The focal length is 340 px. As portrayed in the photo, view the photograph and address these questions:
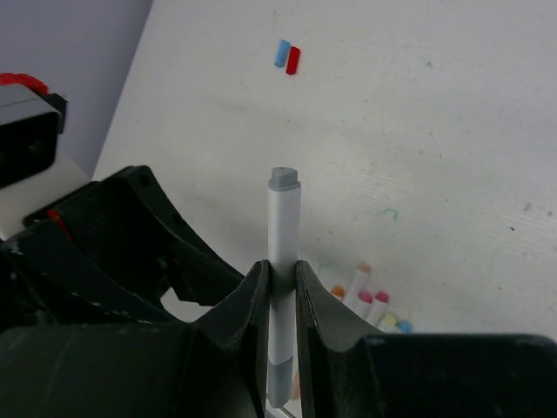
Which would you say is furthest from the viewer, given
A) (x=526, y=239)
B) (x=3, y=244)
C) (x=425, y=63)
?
(x=425, y=63)

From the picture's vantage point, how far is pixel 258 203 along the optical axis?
0.411 metres

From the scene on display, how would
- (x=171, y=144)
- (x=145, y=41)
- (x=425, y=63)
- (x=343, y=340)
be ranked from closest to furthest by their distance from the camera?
(x=343, y=340), (x=425, y=63), (x=171, y=144), (x=145, y=41)

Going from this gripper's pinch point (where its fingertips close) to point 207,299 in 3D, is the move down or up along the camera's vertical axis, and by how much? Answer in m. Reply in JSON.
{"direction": "down", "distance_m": 0.038}

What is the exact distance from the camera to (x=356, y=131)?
35.6 cm

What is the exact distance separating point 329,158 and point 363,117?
54 mm

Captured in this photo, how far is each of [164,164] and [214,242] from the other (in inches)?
6.48

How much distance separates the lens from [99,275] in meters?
0.172

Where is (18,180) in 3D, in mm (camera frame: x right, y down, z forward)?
(-137, -17, 173)

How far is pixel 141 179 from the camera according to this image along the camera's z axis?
0.212 meters

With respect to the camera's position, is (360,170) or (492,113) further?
(360,170)

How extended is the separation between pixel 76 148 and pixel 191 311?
0.412 meters

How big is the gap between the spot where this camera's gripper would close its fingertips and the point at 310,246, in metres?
0.218

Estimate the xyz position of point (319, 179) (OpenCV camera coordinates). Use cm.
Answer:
(3.7, -3.7, 37.0)

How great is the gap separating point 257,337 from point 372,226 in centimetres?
26.9

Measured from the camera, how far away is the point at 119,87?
2.130 ft

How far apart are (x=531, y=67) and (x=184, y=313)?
17.83 inches

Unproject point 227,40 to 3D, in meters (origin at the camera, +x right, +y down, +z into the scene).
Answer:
(-0.082, -0.247, 0.482)

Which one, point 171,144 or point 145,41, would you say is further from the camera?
point 145,41

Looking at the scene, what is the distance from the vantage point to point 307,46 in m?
0.405

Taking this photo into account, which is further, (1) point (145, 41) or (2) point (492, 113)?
(1) point (145, 41)

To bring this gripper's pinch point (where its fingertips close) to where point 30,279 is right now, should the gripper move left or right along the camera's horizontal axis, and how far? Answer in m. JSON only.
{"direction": "left", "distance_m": 0.118}

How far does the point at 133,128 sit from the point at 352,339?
0.600 meters

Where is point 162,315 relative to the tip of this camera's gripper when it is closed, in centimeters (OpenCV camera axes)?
(-6.2, 3.4, 2.5)

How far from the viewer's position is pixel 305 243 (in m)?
0.369

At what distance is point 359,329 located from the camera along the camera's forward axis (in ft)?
0.260

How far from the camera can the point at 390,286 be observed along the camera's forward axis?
0.315 m
